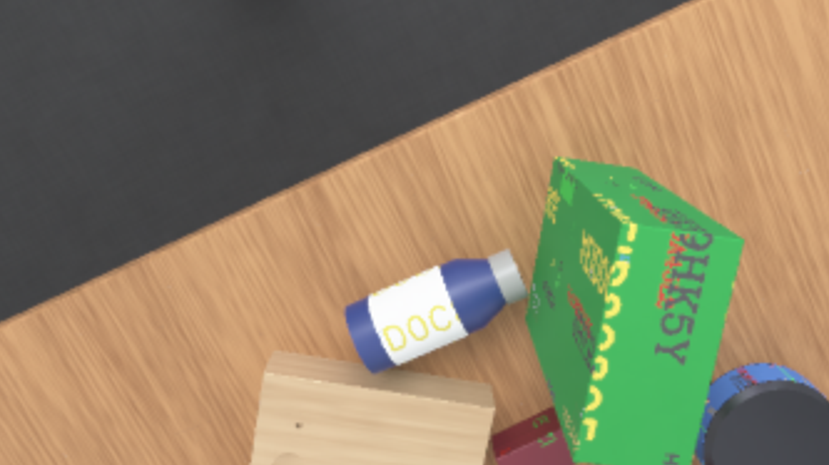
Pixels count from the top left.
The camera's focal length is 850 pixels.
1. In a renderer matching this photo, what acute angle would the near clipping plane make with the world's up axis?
77°
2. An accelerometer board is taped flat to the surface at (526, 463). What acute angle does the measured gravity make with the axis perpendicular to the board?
1°
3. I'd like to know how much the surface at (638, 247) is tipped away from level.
0°
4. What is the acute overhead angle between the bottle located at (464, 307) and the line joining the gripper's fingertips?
23°
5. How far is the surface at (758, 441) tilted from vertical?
90°
